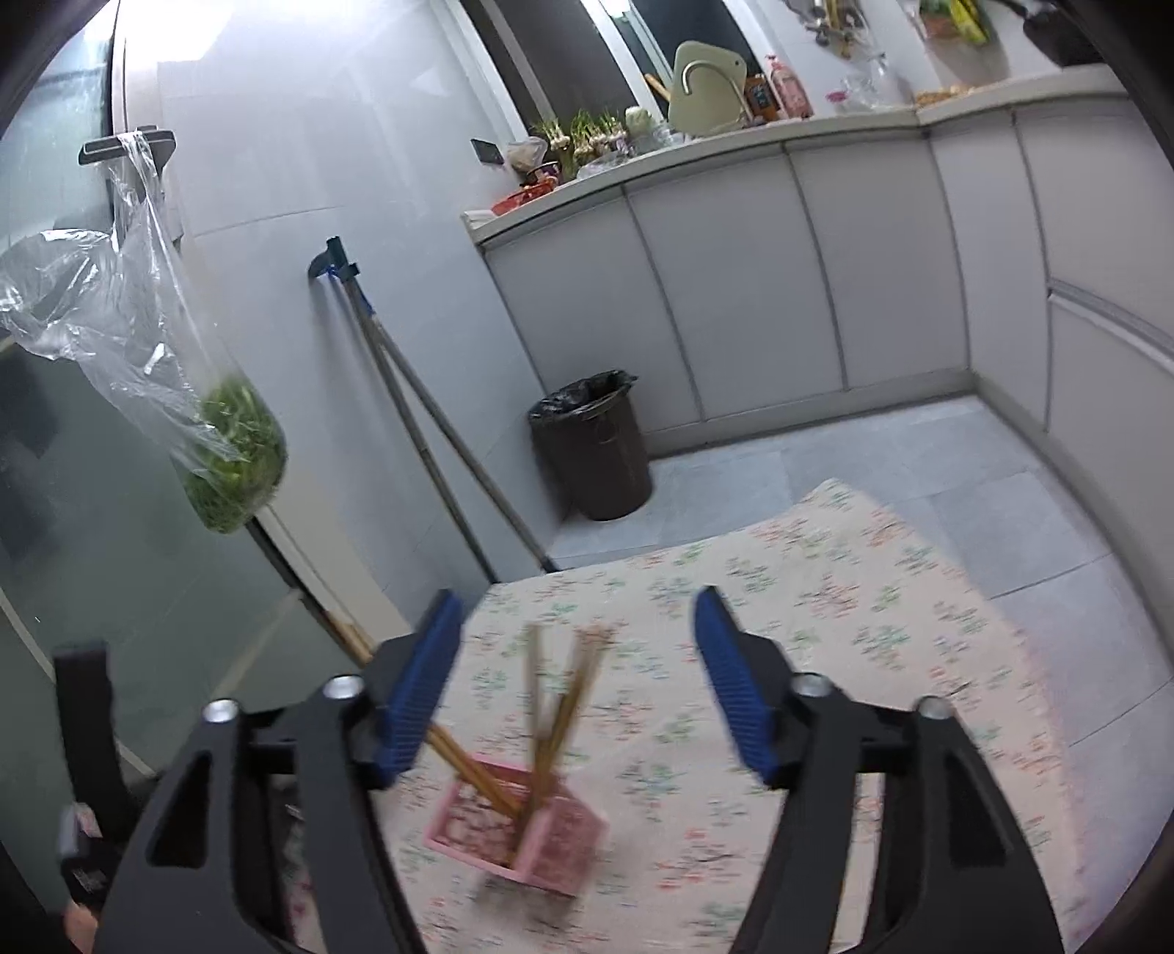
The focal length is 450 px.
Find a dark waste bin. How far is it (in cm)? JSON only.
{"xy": [585, 428], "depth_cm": 99.7}
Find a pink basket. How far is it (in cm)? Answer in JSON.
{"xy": [556, 853], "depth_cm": 20.9}
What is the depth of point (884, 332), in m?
0.907
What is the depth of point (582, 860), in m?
0.235
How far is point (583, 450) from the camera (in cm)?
103.0
